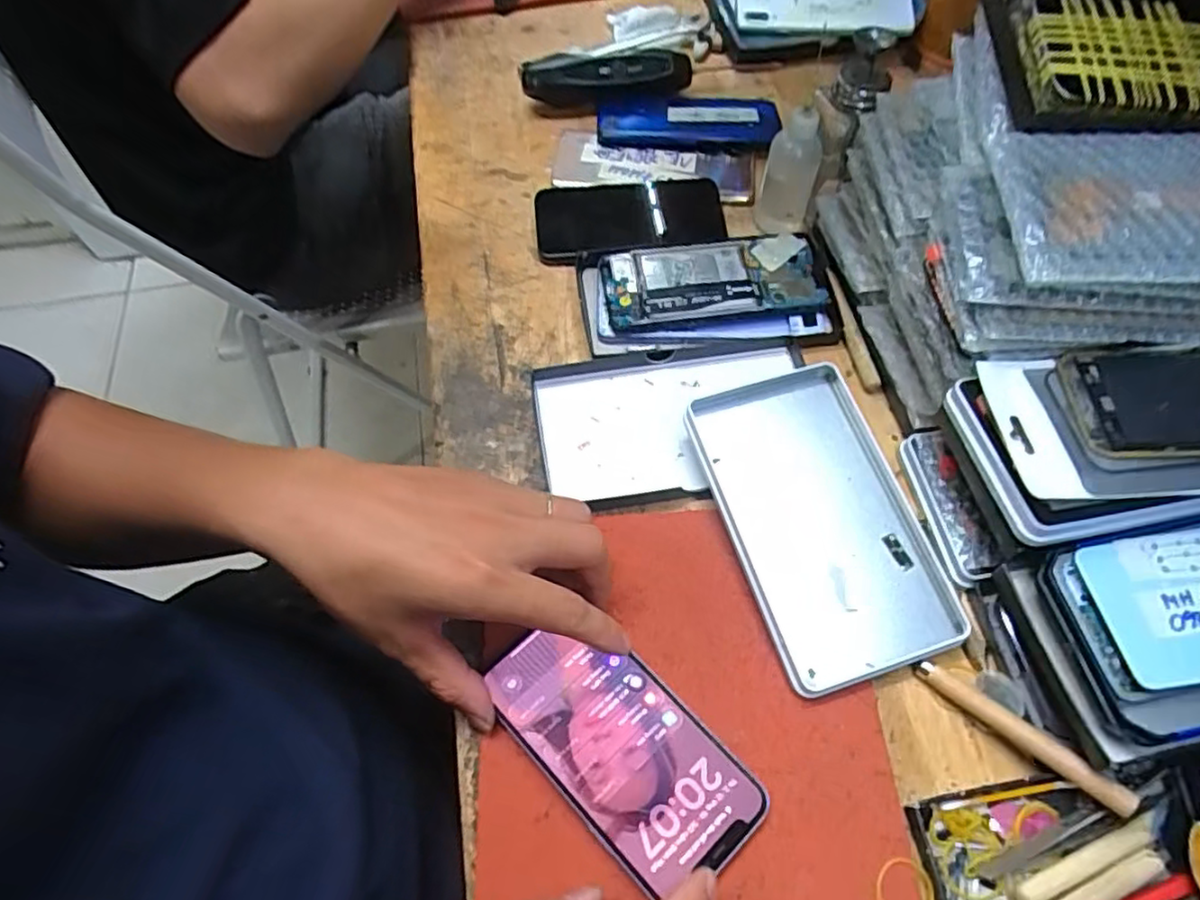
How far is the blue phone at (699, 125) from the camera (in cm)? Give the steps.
Opposite edges: (596, 118), (781, 126)
Real size across the line of sight ≈ 15.7 cm
Size in pixels = sqrt((781 - 596)^2 + (126 - 118)^2) = 185 px
Focal length ≈ 650 px
Depth = focal length * real size / size in pixels = 650 * 15.7 / 185 = 55.2 cm
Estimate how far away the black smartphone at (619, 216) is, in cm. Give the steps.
Opposite edges: (535, 228), (724, 216)
Real size across the line of sight ≈ 14.5 cm
Size in pixels = sqrt((724 - 535)^2 + (228 - 216)^2) = 189 px
Depth = focal length * real size / size in pixels = 650 * 14.5 / 189 = 49.9 cm
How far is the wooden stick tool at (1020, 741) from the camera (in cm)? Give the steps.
Opposite edges: (917, 667), (1138, 812)
Real size across the line of sight ≈ 13.0 cm
Size in pixels = sqrt((1138 - 917)^2 + (812 - 667)^2) = 264 px
Depth = focal length * real size / size in pixels = 650 * 13.0 / 264 = 32.0 cm
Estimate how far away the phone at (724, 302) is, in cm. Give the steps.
Opposite edges: (584, 305), (828, 286)
Real size across the line of sight ≈ 17.3 cm
Size in pixels = sqrt((828 - 584)^2 + (305 - 286)^2) = 245 px
Depth = focal length * real size / size in pixels = 650 * 17.3 / 245 = 45.9 cm
